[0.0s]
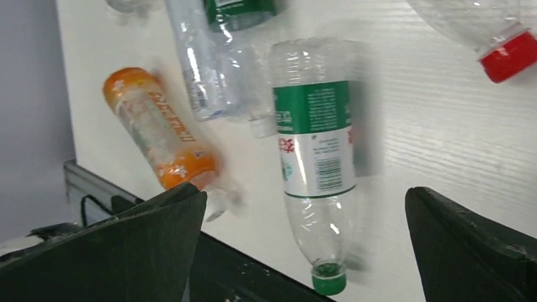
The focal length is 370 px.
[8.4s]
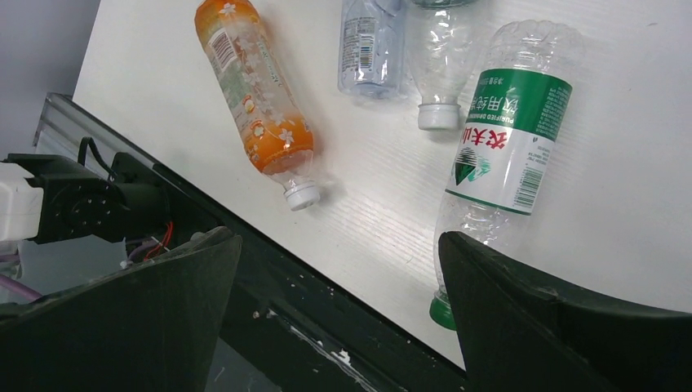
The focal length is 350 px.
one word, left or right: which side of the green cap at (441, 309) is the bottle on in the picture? left
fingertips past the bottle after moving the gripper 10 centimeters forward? no
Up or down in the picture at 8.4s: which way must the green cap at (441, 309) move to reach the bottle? up
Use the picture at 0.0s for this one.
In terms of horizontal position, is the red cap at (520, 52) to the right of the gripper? yes
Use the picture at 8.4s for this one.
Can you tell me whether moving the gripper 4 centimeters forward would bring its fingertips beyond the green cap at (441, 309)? yes
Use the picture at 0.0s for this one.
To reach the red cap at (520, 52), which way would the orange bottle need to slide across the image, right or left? right
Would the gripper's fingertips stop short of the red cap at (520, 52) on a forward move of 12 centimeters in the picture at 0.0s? no
